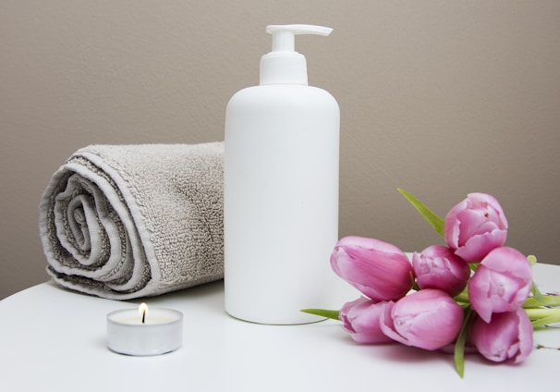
Input: Please report the distance between the lens and the pink tulip at pixel column 372, row 267. [cm] Reply in plain English.
Output: The distance from the camera to the pink tulip at pixel column 372, row 267 is 53.7 centimeters.
Input: distance between the white plastic pump bottle at pixel column 282, row 189 and the pink tulip at pixel column 372, row 267, in cm? Reply in plain English.
Output: The white plastic pump bottle at pixel column 282, row 189 and the pink tulip at pixel column 372, row 267 are 8.3 centimeters apart.
Input: Estimate how far from the lens the lit tea light candle is. [cm] Reply in plain English.
Output: The lit tea light candle sits 52.8 centimeters from the camera.
Input: the green tulip leaf at pixel column 462, row 343 further from lens than the pump nozzle at pixel column 286, row 55
Reply YES or NO.
Output: NO
Input: Can you tell how far the white plastic pump bottle is from the camera, in cm? Reply in plain English.
Output: Looking through the camera, the white plastic pump bottle is about 58.2 centimeters away.
Input: hey which is further back, the rolled gray towel or point column 517, row 91
Reply in plain English.
Output: In this photo, of the rolled gray towel and point column 517, row 91, the more distant one is point column 517, row 91.
Input: Estimate the distance from the camera to point column 413, row 270. [cm] Reply in plain English.
Output: Point column 413, row 270 lies at roughly 54.3 centimeters from the camera.
